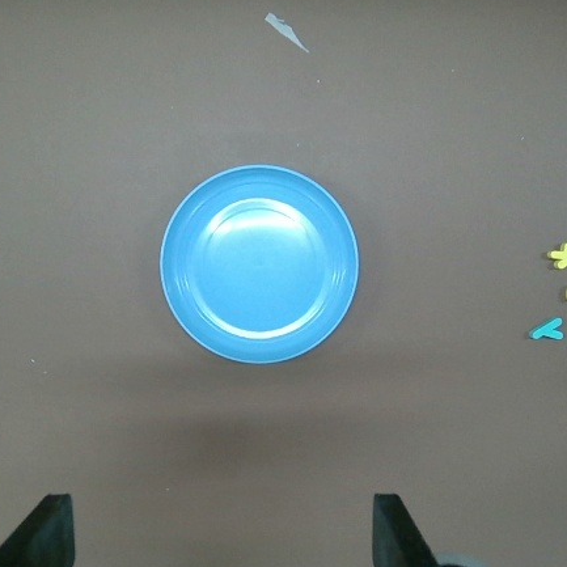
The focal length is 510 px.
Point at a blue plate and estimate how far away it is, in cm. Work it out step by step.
Pixel: (259, 245)
Endpoints: (160, 263), (358, 263)
Apparent size = 358 - 160 = 198 px
Physical size ≈ 19.8 cm
Distance = focal length × physical size / apparent size = 510 × 19.8 / 198 = 51.0 cm
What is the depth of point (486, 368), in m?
0.546
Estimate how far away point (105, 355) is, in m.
0.541
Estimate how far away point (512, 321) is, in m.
0.540
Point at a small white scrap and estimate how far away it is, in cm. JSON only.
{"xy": [276, 22], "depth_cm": 50.1}
